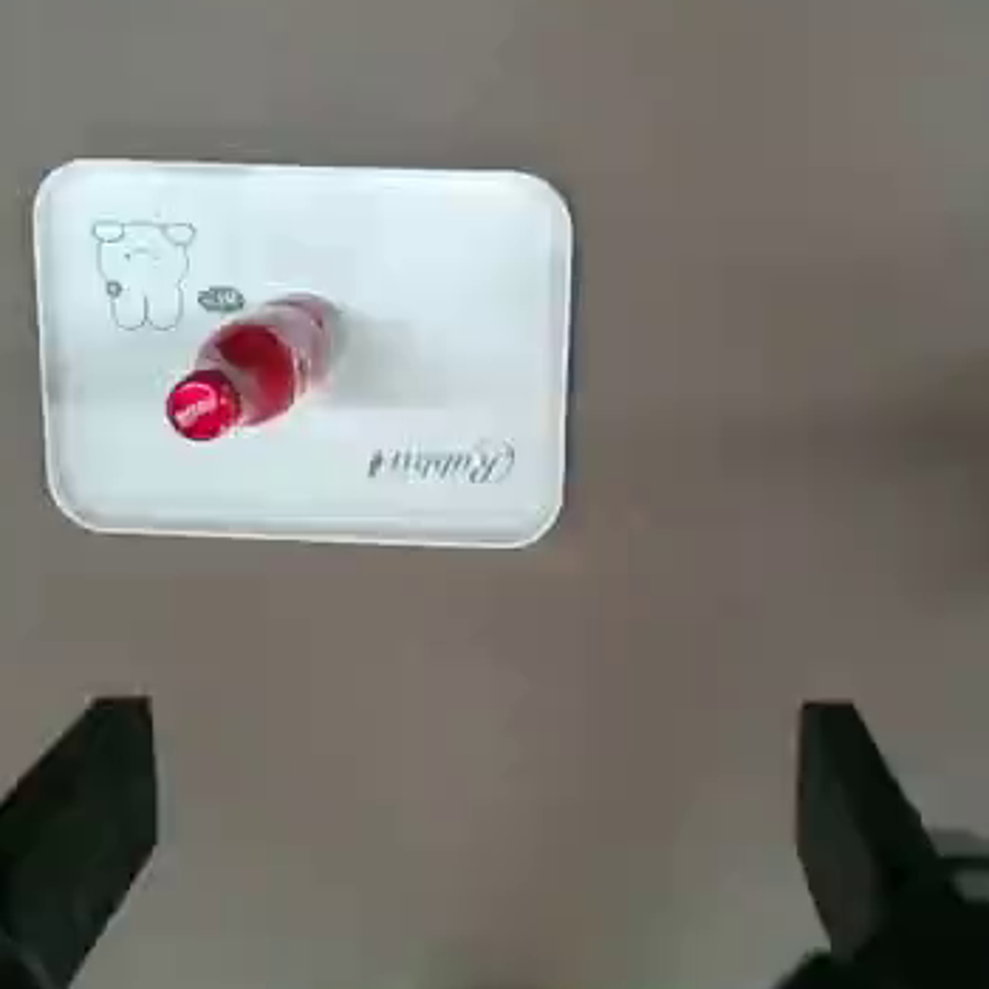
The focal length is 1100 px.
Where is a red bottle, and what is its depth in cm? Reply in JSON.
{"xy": [269, 354], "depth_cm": 51.5}
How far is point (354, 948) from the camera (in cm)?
71.8
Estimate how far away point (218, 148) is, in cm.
62.4
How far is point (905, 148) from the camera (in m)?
0.617
